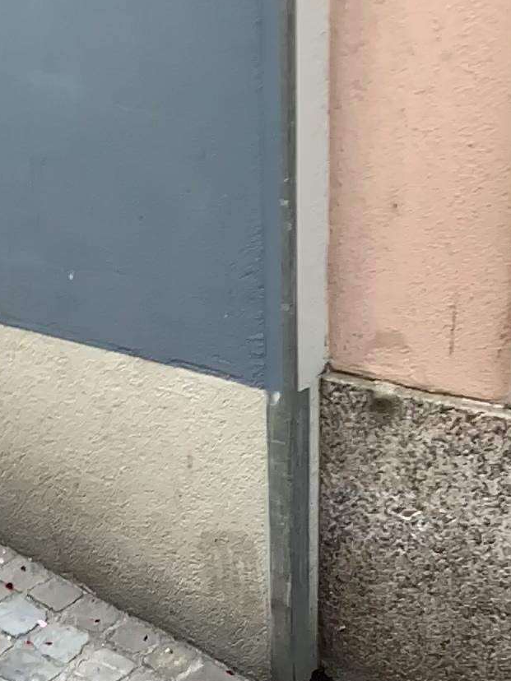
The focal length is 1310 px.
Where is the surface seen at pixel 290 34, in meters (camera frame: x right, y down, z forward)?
(0.05, -0.45, 2.02)

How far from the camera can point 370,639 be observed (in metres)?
2.30

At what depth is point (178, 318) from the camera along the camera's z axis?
88.9 inches

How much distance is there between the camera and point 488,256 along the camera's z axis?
202 cm

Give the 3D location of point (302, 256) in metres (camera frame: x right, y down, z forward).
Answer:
(0.08, -0.13, 2.14)

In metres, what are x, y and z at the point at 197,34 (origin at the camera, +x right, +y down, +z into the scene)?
(-0.09, -0.46, 2.07)

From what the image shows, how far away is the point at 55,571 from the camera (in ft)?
8.62

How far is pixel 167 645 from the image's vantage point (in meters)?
2.46

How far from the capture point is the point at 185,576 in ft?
7.96

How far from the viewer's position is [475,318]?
2.05 metres

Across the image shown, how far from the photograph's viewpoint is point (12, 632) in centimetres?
245

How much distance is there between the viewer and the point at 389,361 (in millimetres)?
2160
